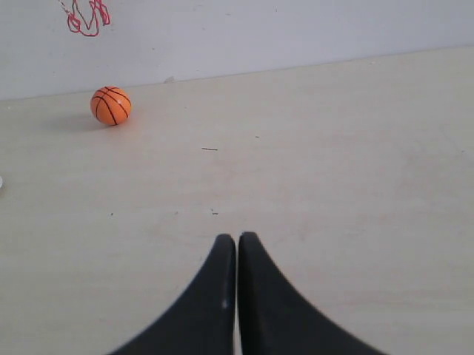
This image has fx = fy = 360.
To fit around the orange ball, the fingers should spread 5.9cm.
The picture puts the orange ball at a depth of 53.8cm.
